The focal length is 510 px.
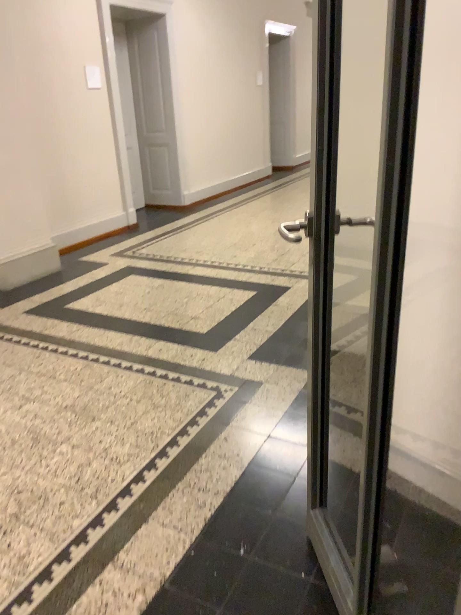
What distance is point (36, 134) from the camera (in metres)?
4.47

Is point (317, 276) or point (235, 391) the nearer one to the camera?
point (317, 276)

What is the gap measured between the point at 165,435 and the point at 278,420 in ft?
1.67

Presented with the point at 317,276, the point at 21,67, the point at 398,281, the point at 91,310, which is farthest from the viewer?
the point at 21,67

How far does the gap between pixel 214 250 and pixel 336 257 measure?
2.26 meters

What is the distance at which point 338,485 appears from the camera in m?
1.85

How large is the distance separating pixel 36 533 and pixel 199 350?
1444mm

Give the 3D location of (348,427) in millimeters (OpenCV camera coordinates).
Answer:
(555, 593, 2391)

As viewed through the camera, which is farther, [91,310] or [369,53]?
[91,310]

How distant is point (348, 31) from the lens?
233 cm

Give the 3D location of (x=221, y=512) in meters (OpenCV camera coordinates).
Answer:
(-0.03, 0.75, 1.81)

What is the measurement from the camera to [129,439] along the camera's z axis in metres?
2.24

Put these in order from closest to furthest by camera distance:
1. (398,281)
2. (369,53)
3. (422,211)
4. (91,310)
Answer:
(398,281), (422,211), (369,53), (91,310)

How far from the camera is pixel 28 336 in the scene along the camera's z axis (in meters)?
3.30

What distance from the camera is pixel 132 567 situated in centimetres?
161

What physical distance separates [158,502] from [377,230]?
1.38m

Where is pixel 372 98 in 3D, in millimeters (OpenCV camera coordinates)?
(688, -975, 2463)

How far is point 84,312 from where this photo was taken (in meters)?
3.65

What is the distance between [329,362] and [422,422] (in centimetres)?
49

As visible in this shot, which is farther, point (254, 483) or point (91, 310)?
point (91, 310)

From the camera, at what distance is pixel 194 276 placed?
4293 millimetres

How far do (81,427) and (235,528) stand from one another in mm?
943

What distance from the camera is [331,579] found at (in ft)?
4.84
